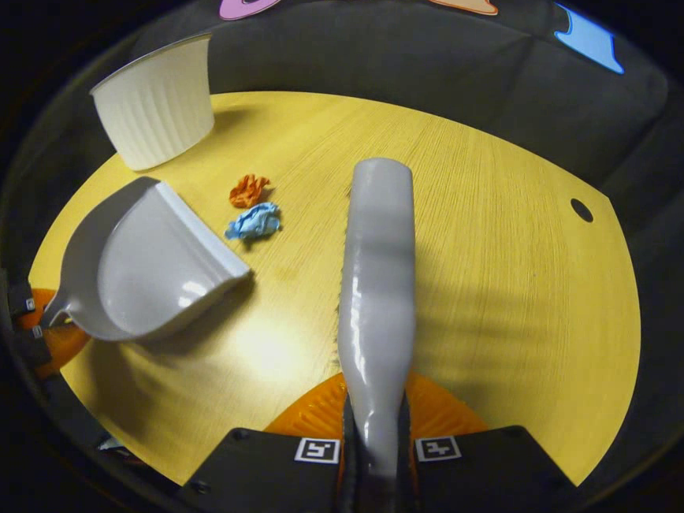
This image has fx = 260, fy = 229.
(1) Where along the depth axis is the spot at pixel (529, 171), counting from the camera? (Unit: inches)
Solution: 11.7 inches
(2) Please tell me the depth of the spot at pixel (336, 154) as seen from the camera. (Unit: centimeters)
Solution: 28.2 centimeters
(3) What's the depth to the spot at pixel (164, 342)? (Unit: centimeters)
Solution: 17.4 centimeters
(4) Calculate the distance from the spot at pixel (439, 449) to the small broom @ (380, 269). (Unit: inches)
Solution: 3.1 inches
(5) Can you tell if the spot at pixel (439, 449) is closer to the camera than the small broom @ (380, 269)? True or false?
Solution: true
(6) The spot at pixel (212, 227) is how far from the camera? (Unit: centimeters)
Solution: 23.4 centimeters
